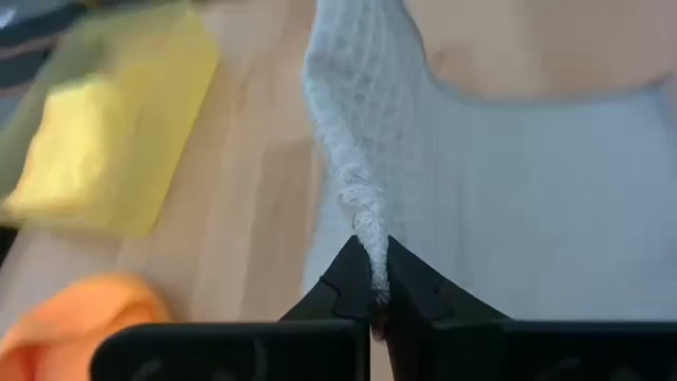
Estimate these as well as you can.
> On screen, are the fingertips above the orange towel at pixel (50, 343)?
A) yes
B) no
A) yes
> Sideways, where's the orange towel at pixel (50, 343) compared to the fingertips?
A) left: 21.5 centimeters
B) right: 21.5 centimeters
A) left: 21.5 centimeters
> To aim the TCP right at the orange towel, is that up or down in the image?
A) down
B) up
A) down
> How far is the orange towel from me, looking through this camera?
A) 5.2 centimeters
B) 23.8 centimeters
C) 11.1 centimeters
B) 23.8 centimeters
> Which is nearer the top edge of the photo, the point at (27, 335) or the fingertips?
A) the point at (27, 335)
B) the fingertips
B) the fingertips
